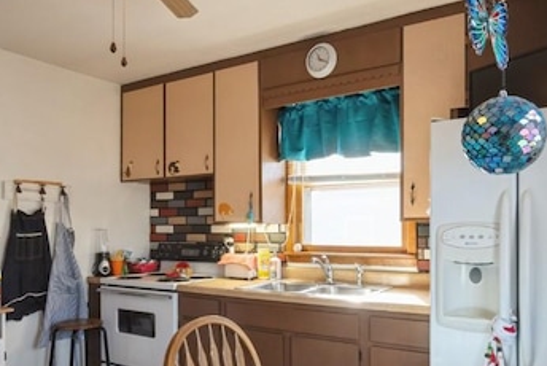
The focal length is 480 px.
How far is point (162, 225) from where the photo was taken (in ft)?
13.1

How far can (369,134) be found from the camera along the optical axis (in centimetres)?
301

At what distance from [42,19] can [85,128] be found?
104 cm

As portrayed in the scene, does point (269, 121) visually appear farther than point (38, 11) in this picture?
Yes

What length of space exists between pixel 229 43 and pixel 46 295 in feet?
6.78

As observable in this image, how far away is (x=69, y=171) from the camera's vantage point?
3.50 meters

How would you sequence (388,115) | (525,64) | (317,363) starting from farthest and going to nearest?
1. (388,115)
2. (317,363)
3. (525,64)

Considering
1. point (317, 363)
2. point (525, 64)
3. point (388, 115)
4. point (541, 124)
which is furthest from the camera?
point (388, 115)

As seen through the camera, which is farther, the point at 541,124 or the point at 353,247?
the point at 353,247

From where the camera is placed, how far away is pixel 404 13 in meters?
2.66

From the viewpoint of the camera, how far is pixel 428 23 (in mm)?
2589

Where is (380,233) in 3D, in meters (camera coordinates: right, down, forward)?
(0.70, 0.33, 3.11)

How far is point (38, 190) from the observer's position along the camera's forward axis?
10.9 ft

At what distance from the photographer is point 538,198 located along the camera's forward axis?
1.82 m

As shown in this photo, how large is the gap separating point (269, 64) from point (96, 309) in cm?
214

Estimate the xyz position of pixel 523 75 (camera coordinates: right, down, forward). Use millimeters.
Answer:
(1046, -442, 2039)

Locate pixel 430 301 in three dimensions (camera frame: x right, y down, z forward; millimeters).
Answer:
(728, 553, 2187)

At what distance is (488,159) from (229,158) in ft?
7.72

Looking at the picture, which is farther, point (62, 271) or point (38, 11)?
point (62, 271)

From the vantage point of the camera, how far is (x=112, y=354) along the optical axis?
3.28 m

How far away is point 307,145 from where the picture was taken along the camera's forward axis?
3.19 meters

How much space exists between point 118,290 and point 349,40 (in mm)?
2227

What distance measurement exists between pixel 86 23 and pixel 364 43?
5.14 feet
